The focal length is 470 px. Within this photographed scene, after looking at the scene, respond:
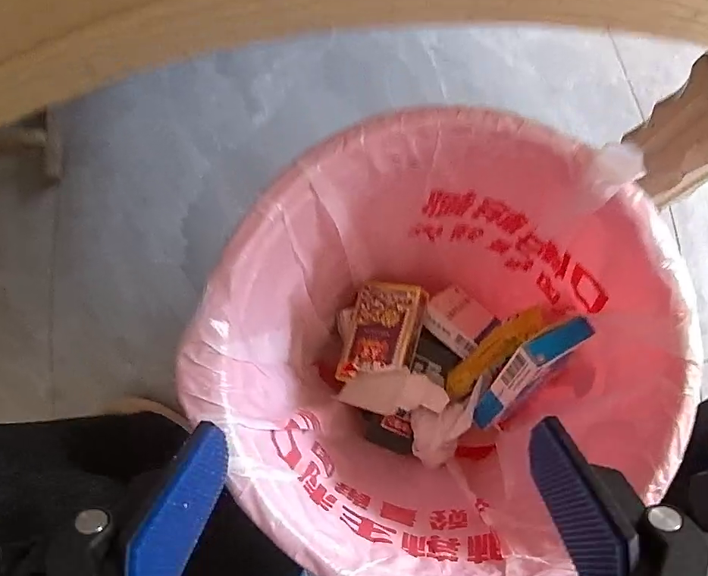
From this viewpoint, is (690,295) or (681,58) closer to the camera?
(690,295)

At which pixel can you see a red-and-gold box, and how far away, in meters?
(383,332), 0.381 meters

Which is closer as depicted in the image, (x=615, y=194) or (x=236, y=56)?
(x=615, y=194)

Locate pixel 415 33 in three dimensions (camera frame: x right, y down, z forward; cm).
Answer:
(7.7, -34.0, 55.2)

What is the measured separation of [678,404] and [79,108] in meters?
0.73

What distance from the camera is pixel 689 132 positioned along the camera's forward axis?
0.28 metres

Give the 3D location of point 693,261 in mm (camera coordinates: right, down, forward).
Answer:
(439, -39, 488)

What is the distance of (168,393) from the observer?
1.553 feet

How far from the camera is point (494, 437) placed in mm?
365

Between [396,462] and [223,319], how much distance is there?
222mm

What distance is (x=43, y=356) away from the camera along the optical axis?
482 millimetres

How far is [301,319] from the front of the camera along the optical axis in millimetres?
333

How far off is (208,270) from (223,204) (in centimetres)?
7.7

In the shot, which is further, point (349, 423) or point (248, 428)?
point (349, 423)

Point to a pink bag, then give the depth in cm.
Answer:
(307, 214), 24.4 cm

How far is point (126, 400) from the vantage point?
0.46m

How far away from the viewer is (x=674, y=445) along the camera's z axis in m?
0.19

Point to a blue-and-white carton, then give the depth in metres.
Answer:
(534,369), 0.273 metres

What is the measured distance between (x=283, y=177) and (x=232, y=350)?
0.09 meters

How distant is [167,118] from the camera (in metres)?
0.53

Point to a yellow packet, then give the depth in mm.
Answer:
[493,350], 337 mm
